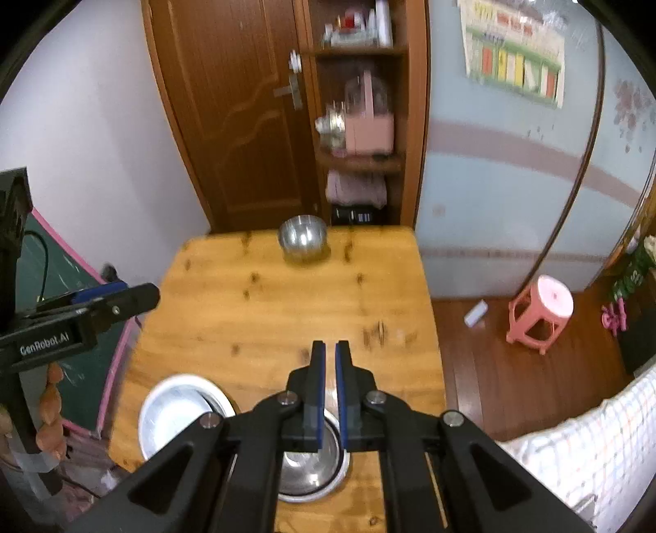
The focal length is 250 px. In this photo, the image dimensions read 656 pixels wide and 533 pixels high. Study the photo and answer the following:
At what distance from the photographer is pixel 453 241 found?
0.935 meters

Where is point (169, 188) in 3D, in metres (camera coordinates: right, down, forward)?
(-0.960, -0.563, 1.217)

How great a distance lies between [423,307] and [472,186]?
56.0 centimetres

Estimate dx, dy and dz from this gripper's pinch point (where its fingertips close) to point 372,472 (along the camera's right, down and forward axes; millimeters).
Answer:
(64, 247, 162)

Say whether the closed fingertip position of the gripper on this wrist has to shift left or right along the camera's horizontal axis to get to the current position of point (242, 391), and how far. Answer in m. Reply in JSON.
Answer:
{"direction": "left", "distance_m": 0.153}

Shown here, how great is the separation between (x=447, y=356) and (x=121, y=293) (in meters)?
1.213

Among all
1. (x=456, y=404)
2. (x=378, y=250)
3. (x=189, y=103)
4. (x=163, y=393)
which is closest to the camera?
(x=163, y=393)

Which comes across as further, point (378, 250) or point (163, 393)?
point (378, 250)

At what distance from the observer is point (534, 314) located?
864 mm

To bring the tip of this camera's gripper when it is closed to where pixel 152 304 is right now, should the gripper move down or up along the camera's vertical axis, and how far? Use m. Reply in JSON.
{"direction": "up", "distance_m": 0.021}

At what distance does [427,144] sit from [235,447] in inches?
31.96

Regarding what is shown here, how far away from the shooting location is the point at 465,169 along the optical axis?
2.241 feet

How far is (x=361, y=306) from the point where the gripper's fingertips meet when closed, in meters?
0.361

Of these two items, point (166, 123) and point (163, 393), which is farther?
point (166, 123)

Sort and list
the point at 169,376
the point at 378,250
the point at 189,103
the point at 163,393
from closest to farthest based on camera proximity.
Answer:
the point at 163,393, the point at 169,376, the point at 378,250, the point at 189,103

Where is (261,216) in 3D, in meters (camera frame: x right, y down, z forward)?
(-0.473, -0.461, 1.681)

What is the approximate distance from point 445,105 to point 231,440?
0.810 m

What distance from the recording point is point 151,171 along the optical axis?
103.3 cm

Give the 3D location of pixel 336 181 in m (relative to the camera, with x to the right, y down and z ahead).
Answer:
(0.035, -0.482, 1.139)

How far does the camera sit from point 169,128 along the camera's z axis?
3.552ft

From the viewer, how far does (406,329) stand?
442 millimetres

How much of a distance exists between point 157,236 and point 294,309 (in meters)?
1.160

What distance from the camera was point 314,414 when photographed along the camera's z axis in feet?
0.245

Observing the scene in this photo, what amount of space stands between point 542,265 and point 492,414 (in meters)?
0.800

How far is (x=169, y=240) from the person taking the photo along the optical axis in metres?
1.265

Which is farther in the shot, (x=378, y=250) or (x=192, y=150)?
(x=192, y=150)

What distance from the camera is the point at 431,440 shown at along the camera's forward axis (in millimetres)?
63
